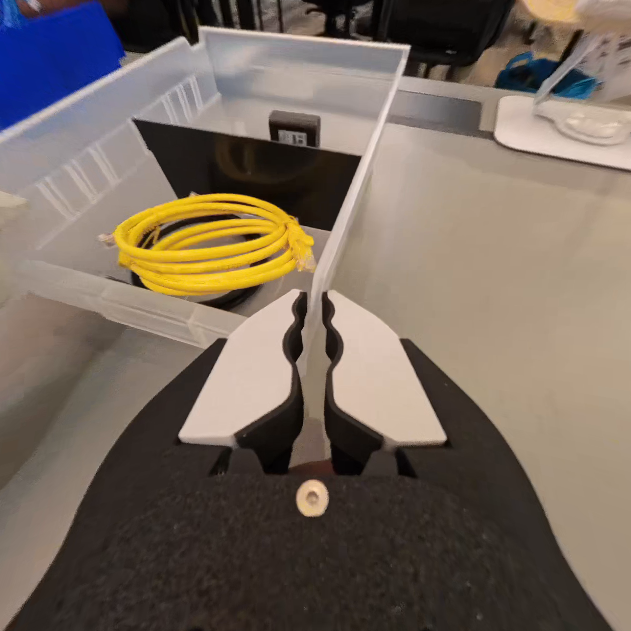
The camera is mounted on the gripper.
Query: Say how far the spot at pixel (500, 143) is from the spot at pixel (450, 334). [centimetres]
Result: Approx. 30.8 centimeters
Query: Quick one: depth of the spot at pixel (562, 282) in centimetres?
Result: Approx. 22.6 centimeters
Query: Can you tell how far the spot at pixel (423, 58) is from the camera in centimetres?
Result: Approx. 130.3 centimeters
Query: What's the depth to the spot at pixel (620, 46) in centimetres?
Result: Approx. 138.7 centimeters
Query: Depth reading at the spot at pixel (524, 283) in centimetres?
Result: Approx. 22.5 centimeters
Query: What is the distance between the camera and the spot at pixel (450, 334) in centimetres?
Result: Approx. 20.0 centimeters
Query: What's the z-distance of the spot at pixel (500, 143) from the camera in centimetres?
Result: Approx. 34.2 centimeters
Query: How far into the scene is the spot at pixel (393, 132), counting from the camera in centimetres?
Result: Approx. 36.3 centimeters
